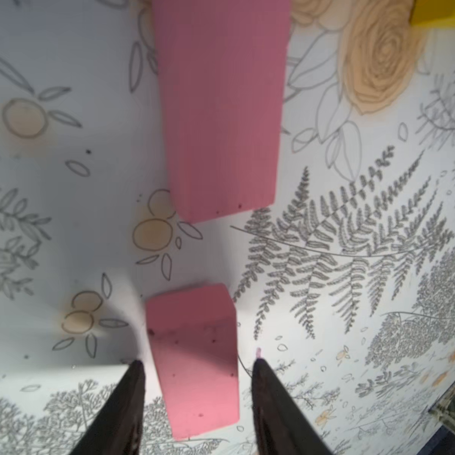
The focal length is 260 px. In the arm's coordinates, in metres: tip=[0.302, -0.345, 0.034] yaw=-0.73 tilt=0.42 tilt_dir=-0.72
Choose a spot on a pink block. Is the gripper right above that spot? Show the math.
Pink block: at (193, 394)
Spot straight below the gripper: (195, 370)
Offset right in the image ≈ -0.002 m
Offset up in the image ≈ -0.007 m
Image right, in the arm's axes = (cos(yaw), sin(yaw)) = (cos(-0.73), sin(-0.73)) = (0.745, -0.667)
Image up, in the arm's axes = (-sin(yaw), cos(yaw)) = (0.667, 0.745)
Move = offset right * image right + offset up * image up = -0.002 * (0.745, -0.667) + (-0.007) * (0.667, 0.745) = (-0.006, -0.004) m
Goal = tip + move = (0.302, -0.345) + (-0.006, -0.004) = (0.296, -0.349) m
Distance to move = sqrt((-0.006)^2 + (-0.004)^2) = 0.007 m
Lined up (within 0.02 m)? 0.007 < 0.02, so yes
